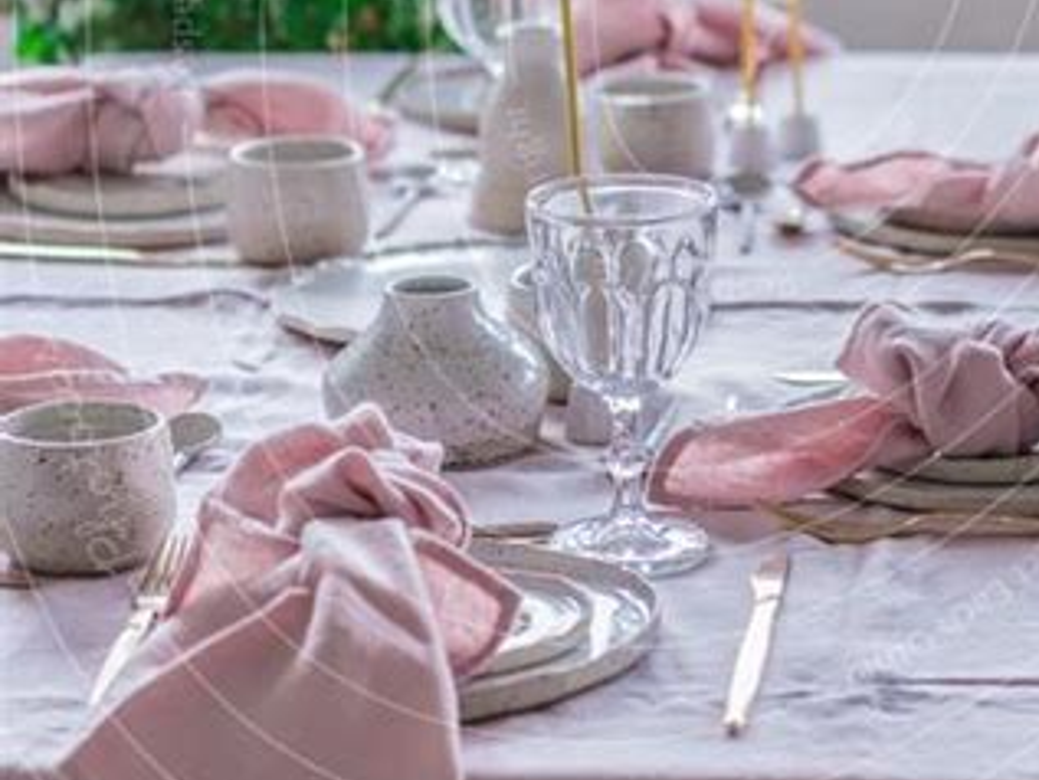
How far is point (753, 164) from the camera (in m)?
2.195
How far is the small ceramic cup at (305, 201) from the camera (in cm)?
198.5
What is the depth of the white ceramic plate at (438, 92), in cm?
243.0
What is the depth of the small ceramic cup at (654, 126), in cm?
214.3
